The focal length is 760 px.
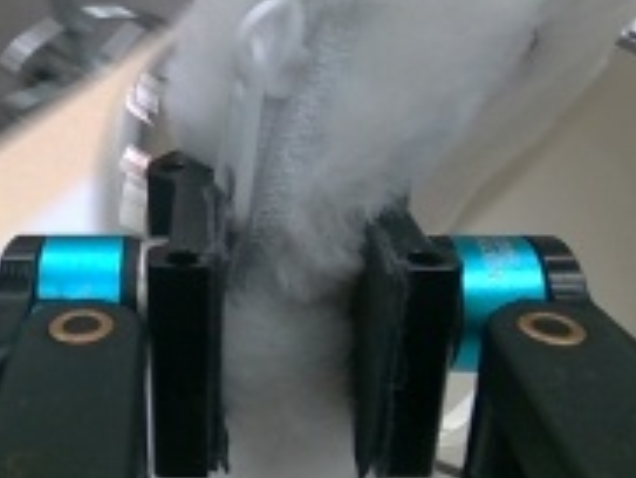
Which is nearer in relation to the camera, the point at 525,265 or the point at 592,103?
the point at 525,265

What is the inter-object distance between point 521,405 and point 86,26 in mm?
1290

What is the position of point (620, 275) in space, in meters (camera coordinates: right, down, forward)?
(0.069, 0.008, 0.190)

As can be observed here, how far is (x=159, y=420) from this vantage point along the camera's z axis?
84 millimetres

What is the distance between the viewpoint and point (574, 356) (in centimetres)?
7.3

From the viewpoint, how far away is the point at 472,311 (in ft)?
0.289

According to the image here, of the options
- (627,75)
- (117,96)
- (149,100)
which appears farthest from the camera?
(117,96)

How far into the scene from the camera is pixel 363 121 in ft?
0.304

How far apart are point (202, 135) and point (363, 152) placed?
0.90 inches

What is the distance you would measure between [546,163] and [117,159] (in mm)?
109

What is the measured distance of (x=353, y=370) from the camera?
0.336ft

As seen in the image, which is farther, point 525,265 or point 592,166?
point 592,166

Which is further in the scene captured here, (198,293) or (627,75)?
(627,75)

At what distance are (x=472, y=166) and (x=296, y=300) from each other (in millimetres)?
47

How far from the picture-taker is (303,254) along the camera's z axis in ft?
0.319

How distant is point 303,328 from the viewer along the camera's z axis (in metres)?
0.101

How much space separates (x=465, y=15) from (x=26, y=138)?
0.940 feet

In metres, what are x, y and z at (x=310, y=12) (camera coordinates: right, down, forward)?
(-0.001, -0.027, 0.090)

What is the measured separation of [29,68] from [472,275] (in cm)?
136.1

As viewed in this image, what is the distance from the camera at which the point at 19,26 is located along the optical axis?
1556 mm

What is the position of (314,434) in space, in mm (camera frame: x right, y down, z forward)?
(-1, 27, 109)

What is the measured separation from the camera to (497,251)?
0.301 ft

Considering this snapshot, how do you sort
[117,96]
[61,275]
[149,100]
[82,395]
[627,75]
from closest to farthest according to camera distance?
[82,395] → [61,275] → [149,100] → [627,75] → [117,96]
